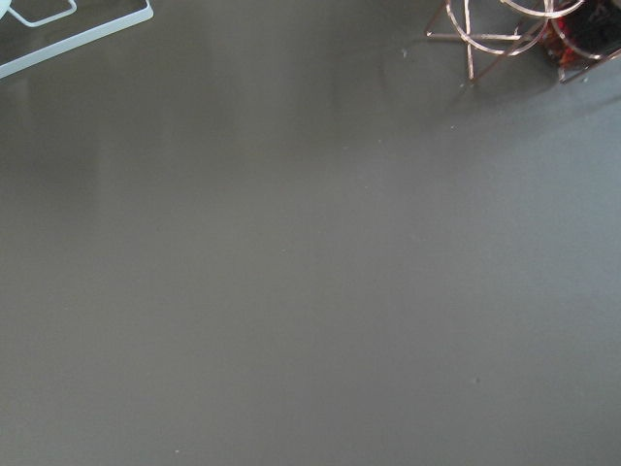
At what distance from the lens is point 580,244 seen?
41.5 centimetres

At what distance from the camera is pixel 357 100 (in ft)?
1.337

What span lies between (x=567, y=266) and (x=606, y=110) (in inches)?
6.11

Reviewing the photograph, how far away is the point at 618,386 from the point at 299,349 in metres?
0.294

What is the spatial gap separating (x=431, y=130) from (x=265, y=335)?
0.773 feet

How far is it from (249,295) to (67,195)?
0.578 feet

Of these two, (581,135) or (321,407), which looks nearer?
(321,407)

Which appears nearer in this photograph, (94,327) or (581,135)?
(94,327)

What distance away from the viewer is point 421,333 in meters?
0.397

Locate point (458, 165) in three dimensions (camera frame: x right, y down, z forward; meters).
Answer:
(0.134, -0.064, 0.411)

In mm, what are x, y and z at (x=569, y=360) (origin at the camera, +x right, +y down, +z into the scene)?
(234, 113, 407)

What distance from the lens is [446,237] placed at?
0.405 meters

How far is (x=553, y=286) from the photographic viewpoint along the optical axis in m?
0.411

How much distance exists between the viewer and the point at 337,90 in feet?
1.334

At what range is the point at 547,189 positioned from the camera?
41.6cm

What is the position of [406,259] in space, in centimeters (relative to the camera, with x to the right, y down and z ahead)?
(8.4, 2.1, 40.1)

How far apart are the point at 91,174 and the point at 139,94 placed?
0.080 meters

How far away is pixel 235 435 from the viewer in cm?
37.9

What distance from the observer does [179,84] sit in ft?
1.298

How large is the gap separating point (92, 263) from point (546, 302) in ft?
1.314
